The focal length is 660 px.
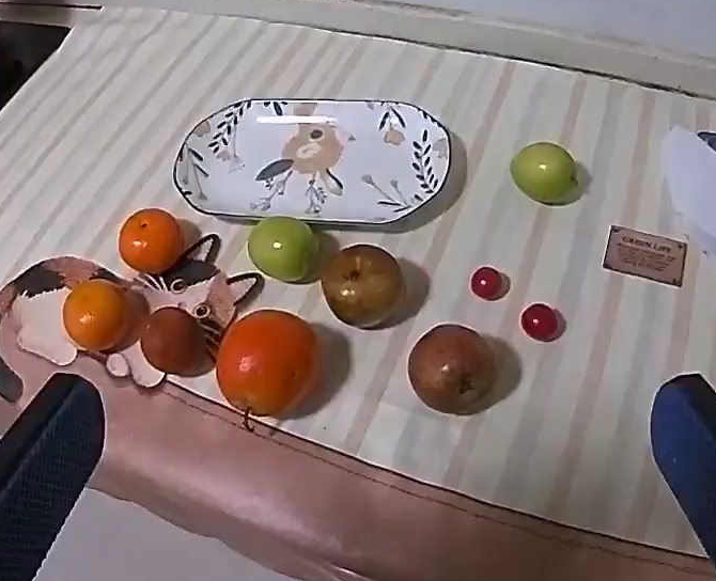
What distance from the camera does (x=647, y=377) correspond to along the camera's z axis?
488 millimetres

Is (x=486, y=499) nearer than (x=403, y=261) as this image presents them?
Yes

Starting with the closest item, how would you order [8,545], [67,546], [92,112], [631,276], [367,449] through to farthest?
[8,545], [367,449], [631,276], [92,112], [67,546]

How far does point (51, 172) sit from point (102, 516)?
84.1 centimetres

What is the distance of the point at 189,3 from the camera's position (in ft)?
2.689

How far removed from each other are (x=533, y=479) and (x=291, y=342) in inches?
8.08

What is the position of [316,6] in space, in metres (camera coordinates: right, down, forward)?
(-0.052, -0.342, 0.749)

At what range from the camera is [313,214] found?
0.608 m

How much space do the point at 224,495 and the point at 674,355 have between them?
371 millimetres

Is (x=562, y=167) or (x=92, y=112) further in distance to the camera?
(x=92, y=112)

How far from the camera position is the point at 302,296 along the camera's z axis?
0.572 meters

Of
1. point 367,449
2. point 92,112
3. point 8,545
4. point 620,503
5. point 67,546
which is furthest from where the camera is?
point 67,546

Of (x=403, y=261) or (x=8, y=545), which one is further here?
(x=403, y=261)

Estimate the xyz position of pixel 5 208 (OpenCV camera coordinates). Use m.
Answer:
(-0.407, -0.081, 0.681)

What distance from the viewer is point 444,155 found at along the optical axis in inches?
23.82

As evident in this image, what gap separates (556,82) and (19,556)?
694mm

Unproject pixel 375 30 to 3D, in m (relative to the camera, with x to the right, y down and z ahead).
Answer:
(0.020, -0.308, 0.743)

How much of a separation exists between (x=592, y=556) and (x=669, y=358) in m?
0.173

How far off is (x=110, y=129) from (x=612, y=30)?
1.913ft

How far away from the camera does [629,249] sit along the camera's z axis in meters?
0.551

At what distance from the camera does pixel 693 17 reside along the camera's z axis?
571 mm

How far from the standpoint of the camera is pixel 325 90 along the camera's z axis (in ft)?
2.328

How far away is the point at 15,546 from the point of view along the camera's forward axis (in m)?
0.089
